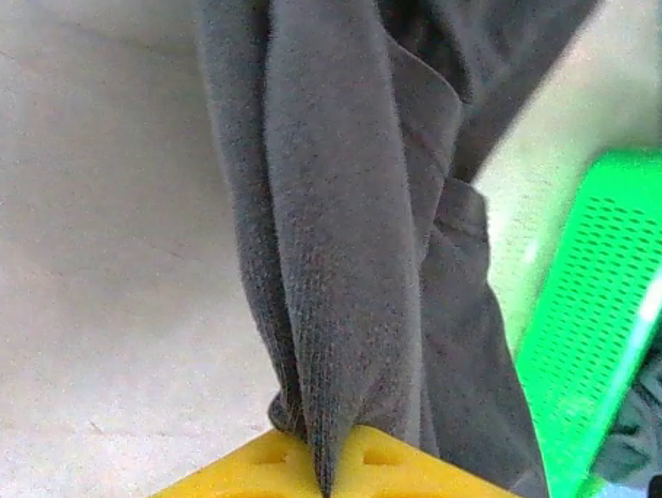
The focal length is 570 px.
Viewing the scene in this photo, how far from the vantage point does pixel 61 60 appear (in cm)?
16.4

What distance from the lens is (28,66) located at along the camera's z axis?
0.519 ft

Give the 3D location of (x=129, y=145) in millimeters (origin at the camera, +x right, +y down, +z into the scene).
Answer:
(-67, -35, 189)

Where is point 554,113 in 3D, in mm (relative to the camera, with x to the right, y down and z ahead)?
(154, -94, 395)

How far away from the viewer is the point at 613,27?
0.404 meters

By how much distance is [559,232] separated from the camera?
1.605ft

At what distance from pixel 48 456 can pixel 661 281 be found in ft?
1.299

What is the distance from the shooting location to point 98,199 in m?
0.189

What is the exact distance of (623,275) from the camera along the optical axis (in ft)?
1.429

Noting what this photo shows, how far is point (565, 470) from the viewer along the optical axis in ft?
1.573

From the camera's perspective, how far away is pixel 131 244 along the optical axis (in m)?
0.205

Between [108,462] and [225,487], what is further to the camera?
[108,462]

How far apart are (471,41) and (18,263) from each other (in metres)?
0.219

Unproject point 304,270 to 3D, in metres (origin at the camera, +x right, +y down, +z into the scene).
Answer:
(-0.004, 0.003, 0.090)

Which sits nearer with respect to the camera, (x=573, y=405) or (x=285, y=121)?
(x=285, y=121)

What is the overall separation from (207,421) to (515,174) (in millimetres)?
255

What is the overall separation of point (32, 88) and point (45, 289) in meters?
0.067

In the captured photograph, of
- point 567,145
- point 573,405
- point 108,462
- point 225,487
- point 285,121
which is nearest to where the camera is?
point 225,487

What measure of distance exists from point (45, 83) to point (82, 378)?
0.110 meters

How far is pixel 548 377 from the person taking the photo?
499mm

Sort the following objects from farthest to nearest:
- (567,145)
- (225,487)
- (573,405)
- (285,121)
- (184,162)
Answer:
(573,405) > (567,145) > (184,162) > (285,121) > (225,487)

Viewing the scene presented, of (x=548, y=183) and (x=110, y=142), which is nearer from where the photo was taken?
(x=110, y=142)

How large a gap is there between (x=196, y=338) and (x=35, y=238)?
86mm
